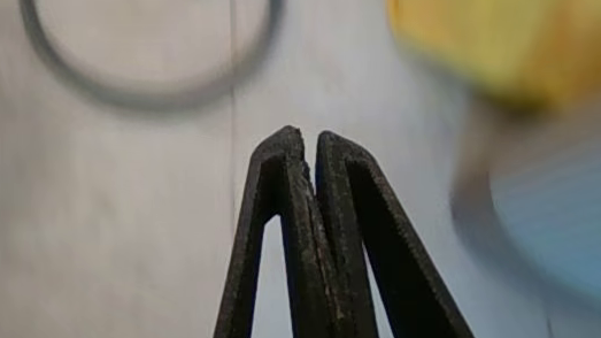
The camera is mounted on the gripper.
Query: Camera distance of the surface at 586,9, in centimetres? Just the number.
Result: 54.2
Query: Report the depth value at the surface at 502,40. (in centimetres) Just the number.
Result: 65.6
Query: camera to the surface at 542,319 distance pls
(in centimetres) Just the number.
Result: 73.9
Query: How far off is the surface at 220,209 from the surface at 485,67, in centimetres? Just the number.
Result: 27.5
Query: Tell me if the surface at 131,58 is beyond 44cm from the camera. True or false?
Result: true
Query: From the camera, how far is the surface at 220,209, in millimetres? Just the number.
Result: 689
